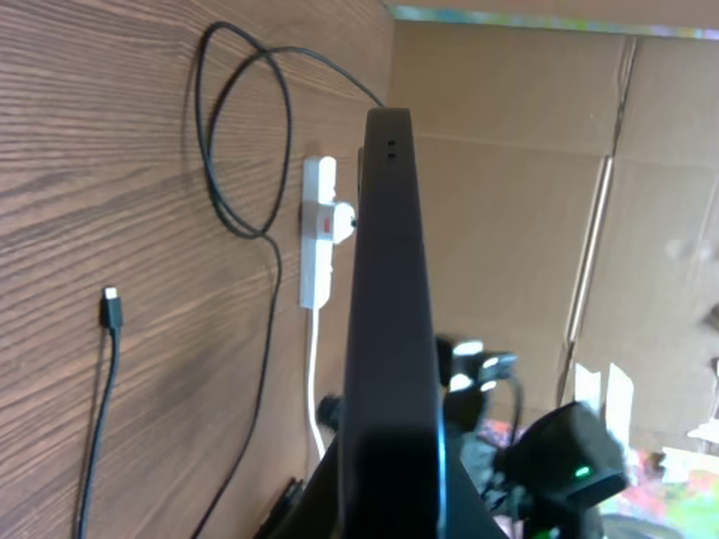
The range from the camera to point <671, 511> is 101.2 cm.
From the camera's viewpoint, the farther of point <595, 298> and point <346, 63> is point <595, 298>.
The camera's distance to point <381, 235> comes out to 9.3 cm.
